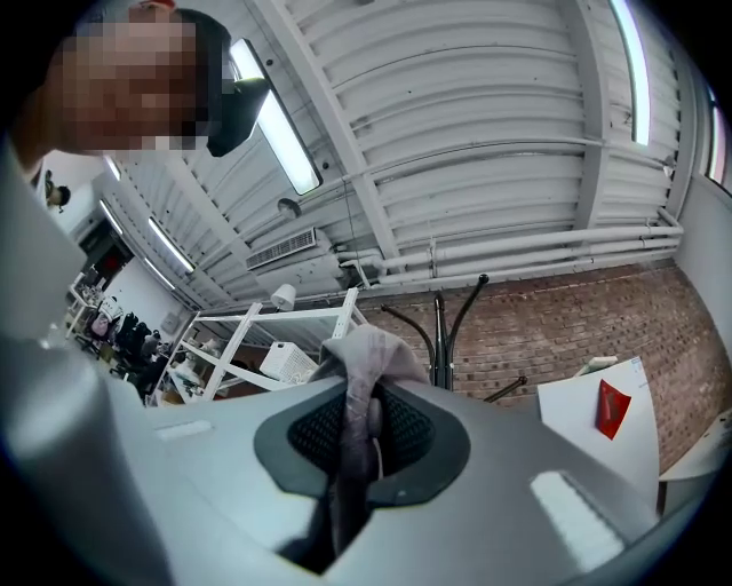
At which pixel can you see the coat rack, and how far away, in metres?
<442, 333>, 0.411 meters
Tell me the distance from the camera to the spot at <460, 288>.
About 1.451 meters.
